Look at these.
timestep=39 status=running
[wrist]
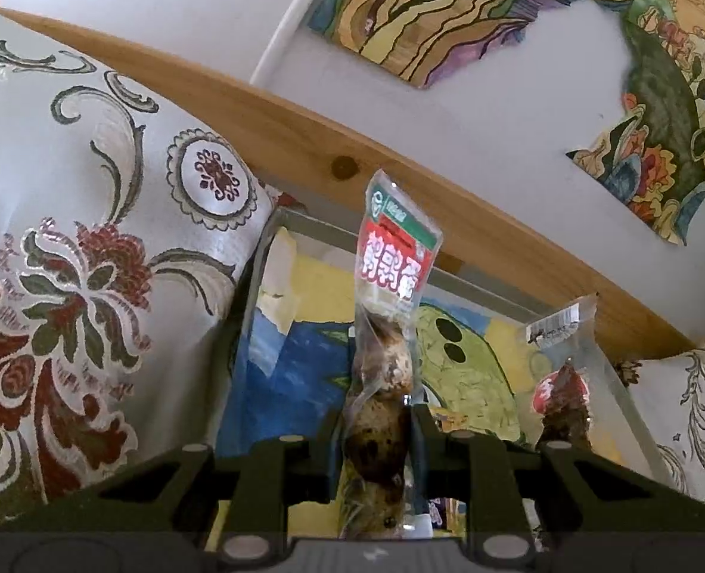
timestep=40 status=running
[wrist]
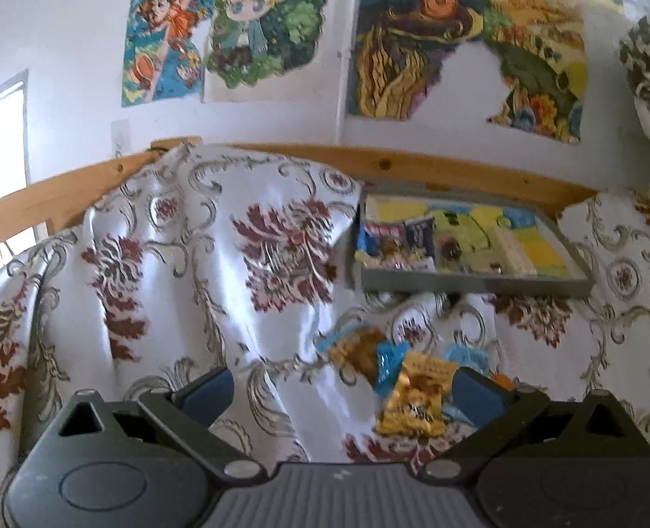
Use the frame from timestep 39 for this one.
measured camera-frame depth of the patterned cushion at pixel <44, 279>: 0.14 m.
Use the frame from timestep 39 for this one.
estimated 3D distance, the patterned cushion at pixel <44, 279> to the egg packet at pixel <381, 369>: 0.13 m.
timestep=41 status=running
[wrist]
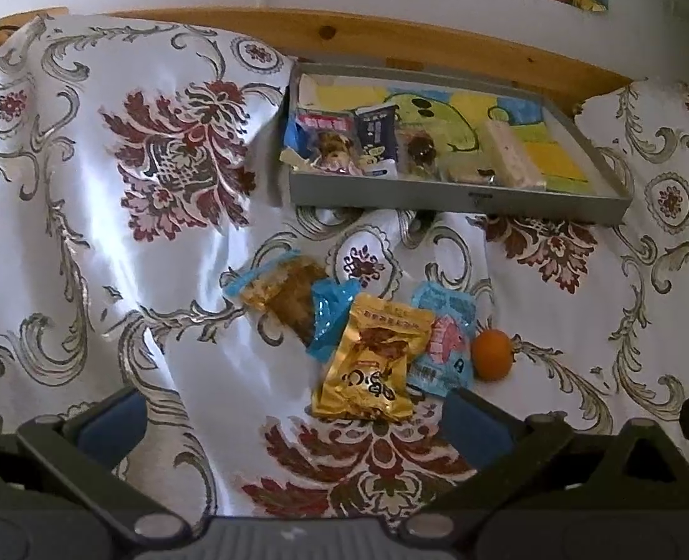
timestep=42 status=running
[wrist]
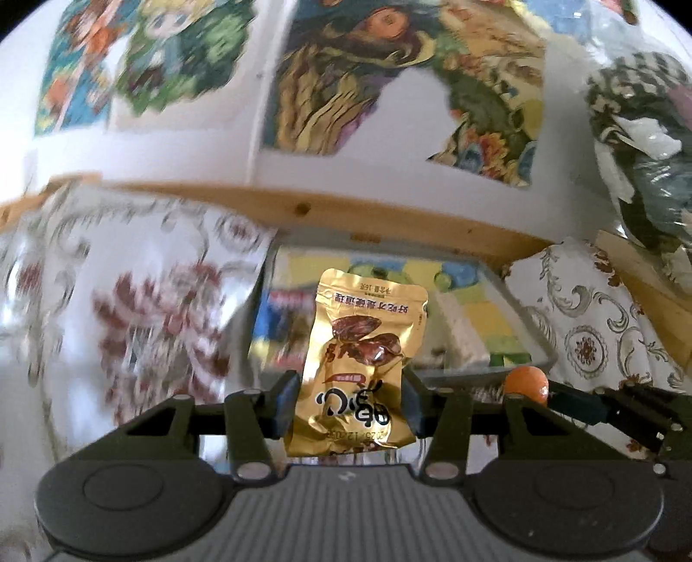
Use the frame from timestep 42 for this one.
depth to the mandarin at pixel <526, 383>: 0.16 m.
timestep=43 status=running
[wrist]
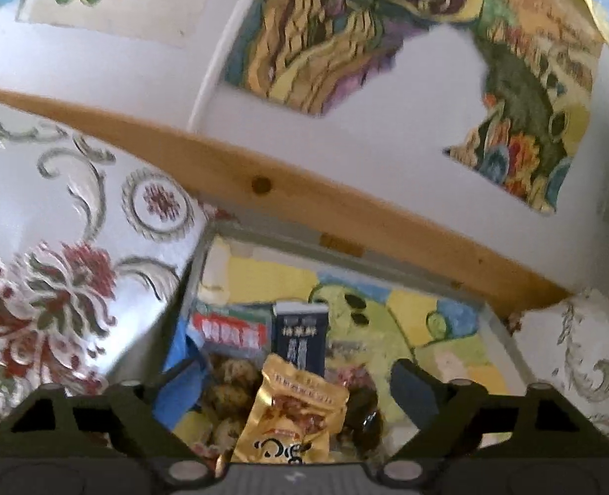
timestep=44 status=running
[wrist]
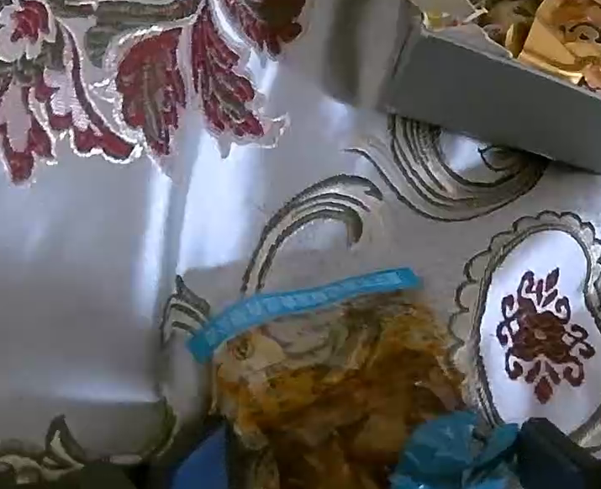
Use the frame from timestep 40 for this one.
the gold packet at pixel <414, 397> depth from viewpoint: 0.31 m.
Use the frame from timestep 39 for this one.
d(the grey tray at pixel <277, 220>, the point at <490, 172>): 0.23 m.
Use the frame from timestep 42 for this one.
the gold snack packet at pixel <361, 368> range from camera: 0.15 m.
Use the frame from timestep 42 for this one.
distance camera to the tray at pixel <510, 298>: 0.45 m.
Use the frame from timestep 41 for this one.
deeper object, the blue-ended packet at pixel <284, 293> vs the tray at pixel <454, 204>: The tray.
